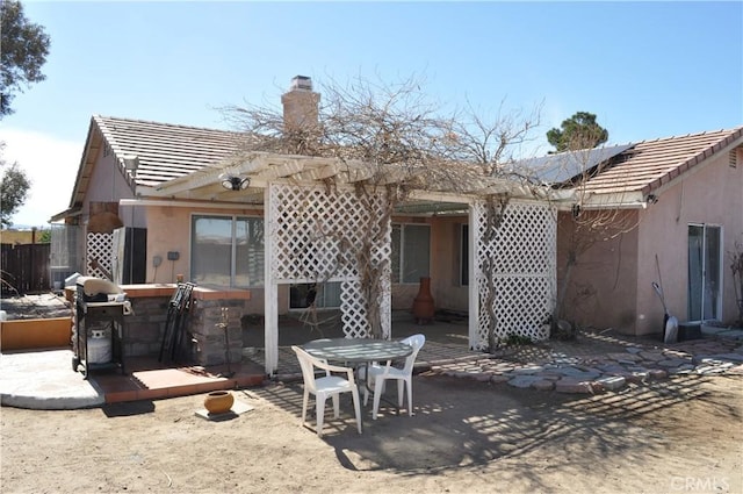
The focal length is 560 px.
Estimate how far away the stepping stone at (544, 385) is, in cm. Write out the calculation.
Edge pixels: (532, 385), (554, 385)
Actual span ≈ 27.6 cm
Span in pixels = 554 - 532 = 22 px
Depth = focal length × actual span / span in pixels = 560 × 27.6 / 22 = 702.5 cm
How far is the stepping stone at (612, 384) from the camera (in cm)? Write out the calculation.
Edge pixels: (596, 385), (626, 381)
Actual span ≈ 39.8 cm
Span in pixels = √((626 - 596)² + (385 - 381)²) = 30 px
Depth = focal length × actual span / span in pixels = 560 × 39.8 / 30 = 742.9 cm
